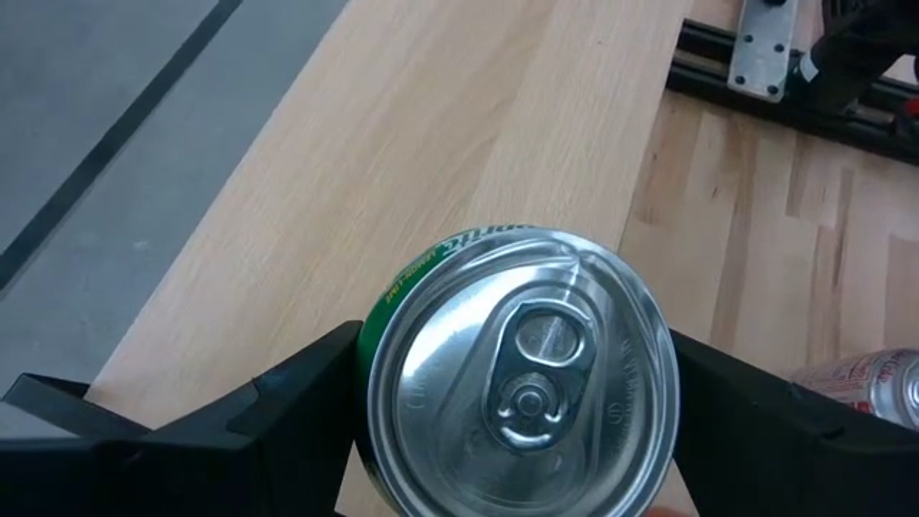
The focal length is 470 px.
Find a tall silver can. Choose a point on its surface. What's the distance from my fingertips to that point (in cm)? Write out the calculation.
Where the fingertips would meet: at (506, 344), depth ≈ 11.0 cm
Tall silver can: at (519, 358), depth ≈ 7.8 cm
Ahead = object depth - fingertip depth = 7.8 - 11.0 = -3.2 cm
Right of the fingertips ≈ -0.1 cm
Down from the fingertips ≈ -0.3 cm
Total distance = √(ahead² + right² + down²) = √((-3.2)² + (-0.1)² + (-0.3)²) = 3.2 cm
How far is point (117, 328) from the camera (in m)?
1.21
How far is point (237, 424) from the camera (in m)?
0.06
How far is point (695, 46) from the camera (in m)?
0.45
